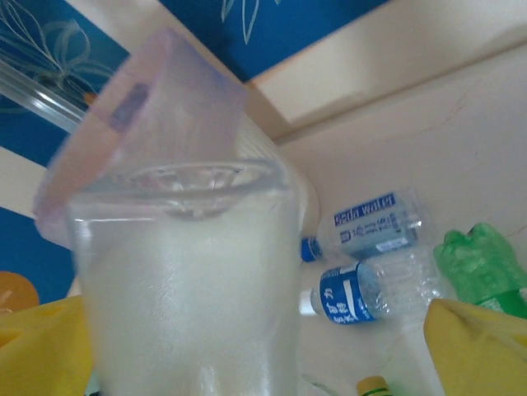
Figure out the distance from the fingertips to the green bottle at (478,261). Close to 0.260 m.
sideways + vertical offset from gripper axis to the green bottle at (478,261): Shift 0.184 m right and 0.101 m down.
